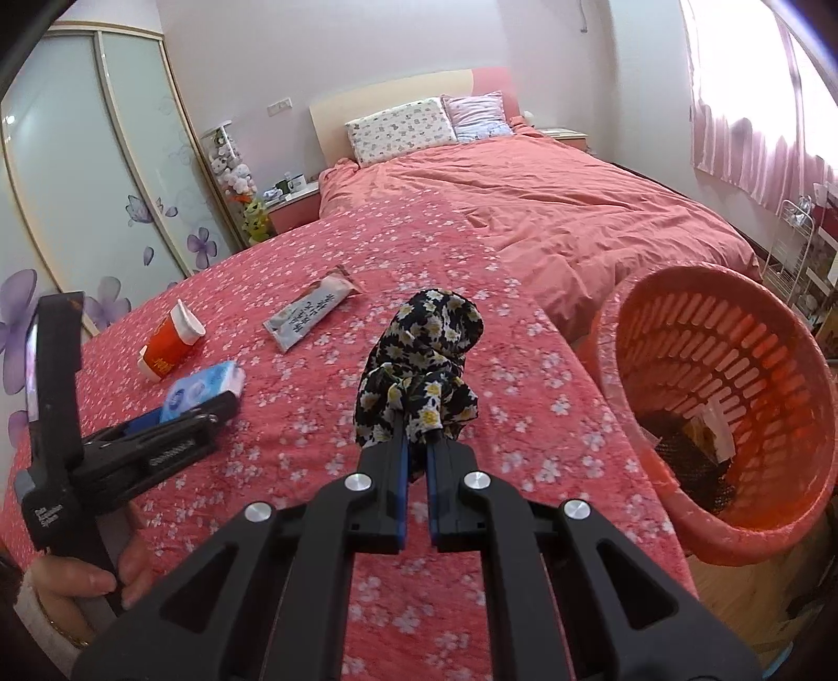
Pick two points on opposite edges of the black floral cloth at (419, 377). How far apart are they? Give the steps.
Actual size ≈ 5.1 cm
Edge pixels: (373, 346), (477, 416)
Size in pixels = √((477 - 373)² + (416 - 346)²) = 125 px
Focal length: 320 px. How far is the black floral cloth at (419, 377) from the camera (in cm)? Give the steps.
Depth = focal length · actual size / size in pixels = 320 · 5.1 / 125 = 13.1 cm
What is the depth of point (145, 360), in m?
0.250
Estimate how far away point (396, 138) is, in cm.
178.3
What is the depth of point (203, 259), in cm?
168.3
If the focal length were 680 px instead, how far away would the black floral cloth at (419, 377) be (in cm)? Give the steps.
Depth = focal length · actual size / size in pixels = 680 · 5.1 / 125 = 27.7 cm
